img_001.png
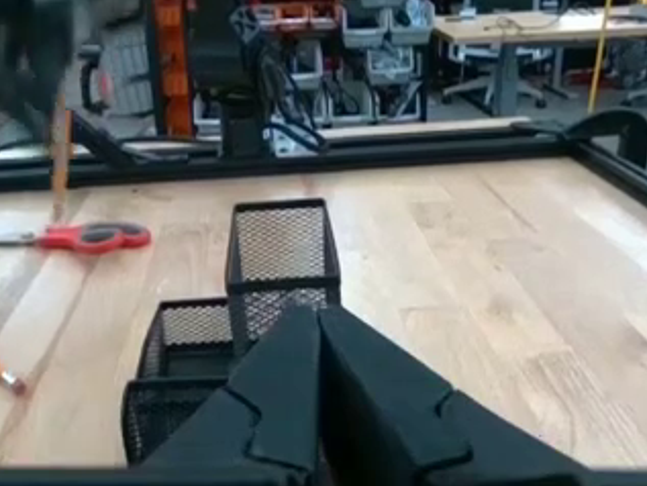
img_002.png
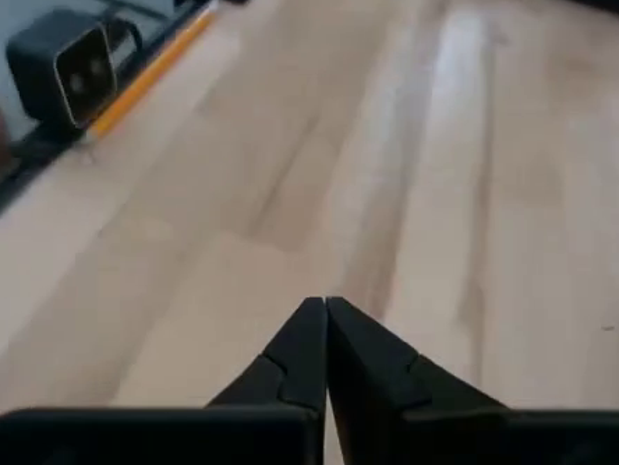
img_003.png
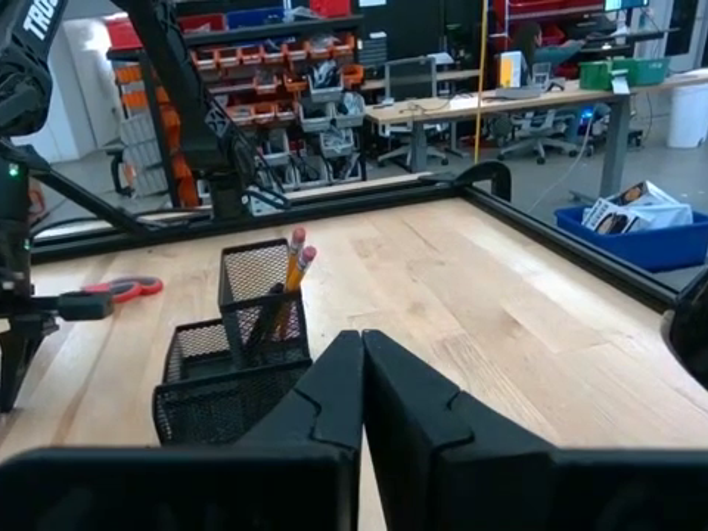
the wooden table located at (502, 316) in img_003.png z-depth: 446 millimetres
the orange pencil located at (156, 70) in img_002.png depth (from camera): 287 millimetres
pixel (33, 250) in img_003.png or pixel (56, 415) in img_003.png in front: pixel (56, 415) in img_003.png
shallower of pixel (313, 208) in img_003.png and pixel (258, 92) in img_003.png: pixel (313, 208) in img_003.png
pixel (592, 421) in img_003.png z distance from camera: 323 millimetres
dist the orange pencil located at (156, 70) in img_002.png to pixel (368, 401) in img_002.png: 277 millimetres
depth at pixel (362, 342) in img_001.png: 89 millimetres
